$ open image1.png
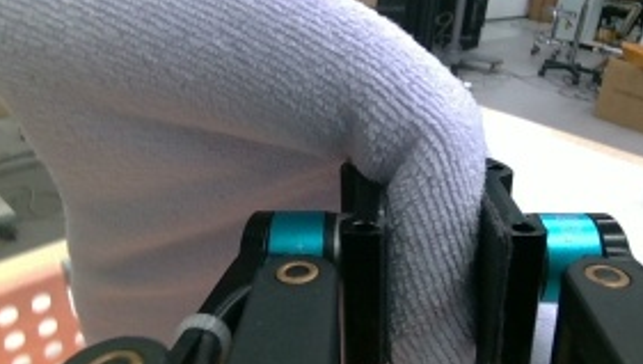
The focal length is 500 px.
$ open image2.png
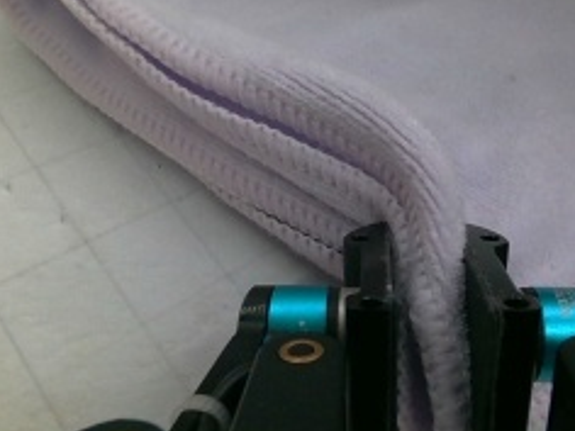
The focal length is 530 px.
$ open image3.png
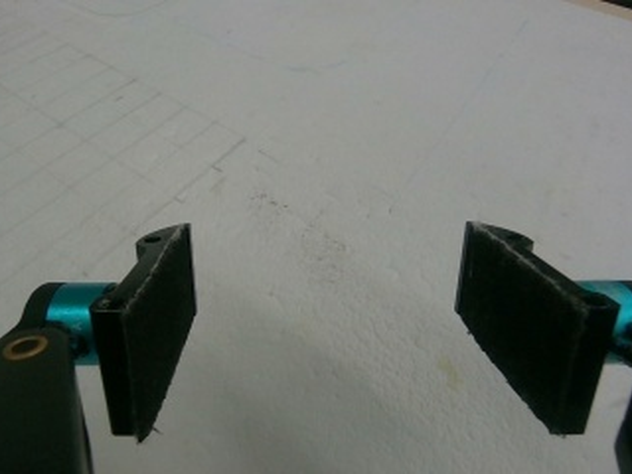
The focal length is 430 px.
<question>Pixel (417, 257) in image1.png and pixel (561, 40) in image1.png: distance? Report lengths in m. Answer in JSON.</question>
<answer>{"estimate_m": 4.83}</answer>
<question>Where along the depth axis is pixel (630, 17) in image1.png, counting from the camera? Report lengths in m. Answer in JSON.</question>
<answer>{"estimate_m": 4.12}</answer>
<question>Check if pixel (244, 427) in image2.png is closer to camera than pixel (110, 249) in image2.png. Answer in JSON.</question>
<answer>{"estimate": true}</answer>
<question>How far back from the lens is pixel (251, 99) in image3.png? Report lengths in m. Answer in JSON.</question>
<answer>{"estimate_m": 0.22}</answer>
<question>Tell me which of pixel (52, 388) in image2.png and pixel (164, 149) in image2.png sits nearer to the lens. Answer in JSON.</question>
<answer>{"estimate": "pixel (52, 388) in image2.png"}</answer>
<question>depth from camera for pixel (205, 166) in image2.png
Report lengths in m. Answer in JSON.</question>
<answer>{"estimate_m": 0.11}</answer>
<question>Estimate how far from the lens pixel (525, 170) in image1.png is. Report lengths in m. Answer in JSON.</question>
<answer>{"estimate_m": 0.63}</answer>
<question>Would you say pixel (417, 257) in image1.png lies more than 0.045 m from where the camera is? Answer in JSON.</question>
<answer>{"estimate": true}</answer>
